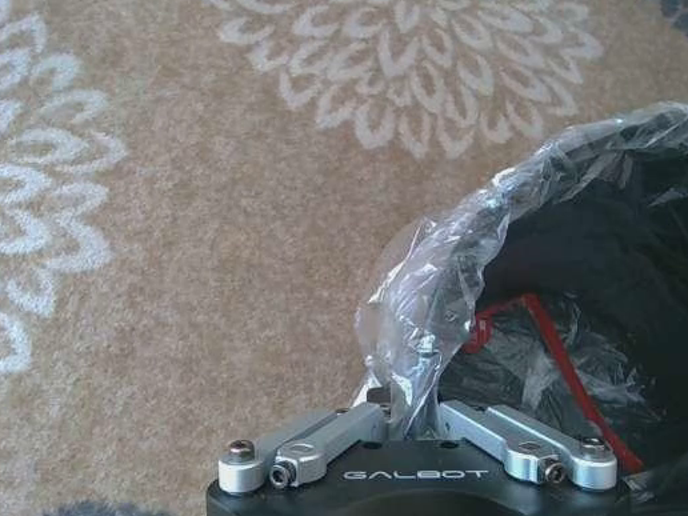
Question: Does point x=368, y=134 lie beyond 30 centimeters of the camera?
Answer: yes

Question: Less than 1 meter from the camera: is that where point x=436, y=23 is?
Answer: yes

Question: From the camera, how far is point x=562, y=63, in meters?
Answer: 0.592 meters

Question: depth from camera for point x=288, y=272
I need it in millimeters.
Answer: 465 millimeters

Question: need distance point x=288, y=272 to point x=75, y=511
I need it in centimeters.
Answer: 23.9 centimeters

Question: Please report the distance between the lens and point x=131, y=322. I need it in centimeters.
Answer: 43.3 centimeters

